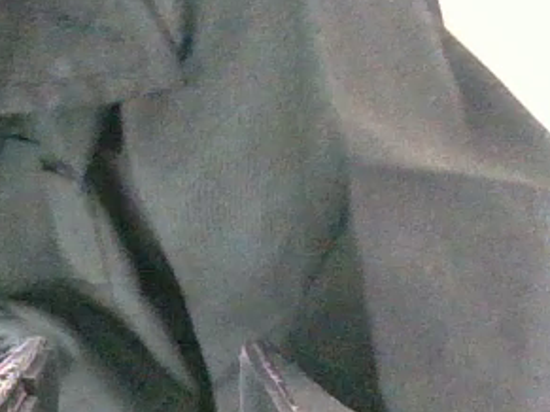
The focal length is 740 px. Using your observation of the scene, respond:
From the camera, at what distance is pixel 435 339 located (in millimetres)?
141

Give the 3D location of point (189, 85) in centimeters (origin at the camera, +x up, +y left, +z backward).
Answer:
(2.5, 1.8, -15.5)

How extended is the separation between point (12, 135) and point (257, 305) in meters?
0.070

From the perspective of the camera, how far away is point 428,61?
0.157 metres

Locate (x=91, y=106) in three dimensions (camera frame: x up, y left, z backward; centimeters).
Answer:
(2.2, 4.0, -16.0)

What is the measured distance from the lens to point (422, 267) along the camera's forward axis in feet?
0.464

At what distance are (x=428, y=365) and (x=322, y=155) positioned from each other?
0.142 feet

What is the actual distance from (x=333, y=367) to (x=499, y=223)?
42mm

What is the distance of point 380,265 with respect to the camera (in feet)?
0.458

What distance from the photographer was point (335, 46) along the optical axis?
5.71 inches

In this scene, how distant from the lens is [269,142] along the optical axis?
0.485 ft

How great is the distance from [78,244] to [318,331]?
59mm

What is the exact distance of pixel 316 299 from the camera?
145 millimetres

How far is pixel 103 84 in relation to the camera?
0.515ft

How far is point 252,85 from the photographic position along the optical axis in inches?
5.89

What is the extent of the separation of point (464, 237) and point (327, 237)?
25mm

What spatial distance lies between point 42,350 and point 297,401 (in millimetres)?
52

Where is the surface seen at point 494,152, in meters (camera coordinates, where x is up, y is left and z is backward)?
(0.011, -0.044, -0.159)
